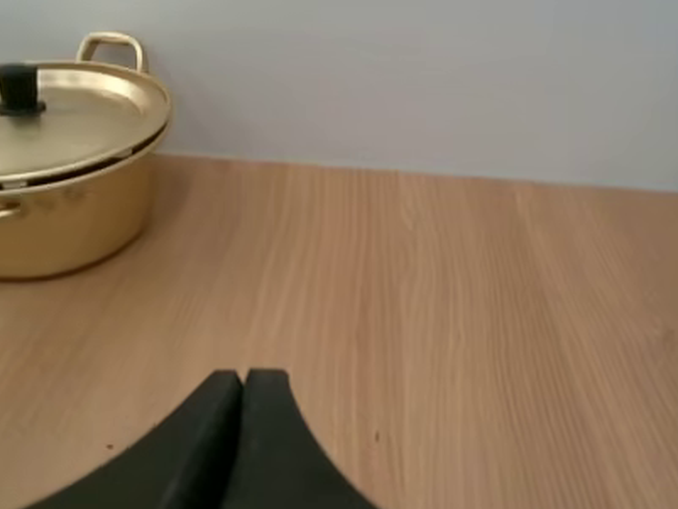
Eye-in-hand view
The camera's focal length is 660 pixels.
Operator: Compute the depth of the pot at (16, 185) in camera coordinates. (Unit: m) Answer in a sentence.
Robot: Looking through the camera, the pot at (16, 185) is about 0.309m away.
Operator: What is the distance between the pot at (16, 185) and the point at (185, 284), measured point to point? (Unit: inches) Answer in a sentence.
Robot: Going straight from the pot at (16, 185) to the point at (185, 284) covers 4.0in.
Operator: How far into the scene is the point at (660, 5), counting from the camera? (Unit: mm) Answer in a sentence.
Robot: Relative to the camera, the point at (660, 5) sits at a depth of 414mm.
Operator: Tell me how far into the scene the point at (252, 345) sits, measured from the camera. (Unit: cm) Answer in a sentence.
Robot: The distance from the camera to the point at (252, 345) is 32.9cm.
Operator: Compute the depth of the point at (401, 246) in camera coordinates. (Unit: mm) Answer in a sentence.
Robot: The point at (401, 246) appears at a camera distance of 410mm.
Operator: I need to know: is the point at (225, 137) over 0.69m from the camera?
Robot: No.
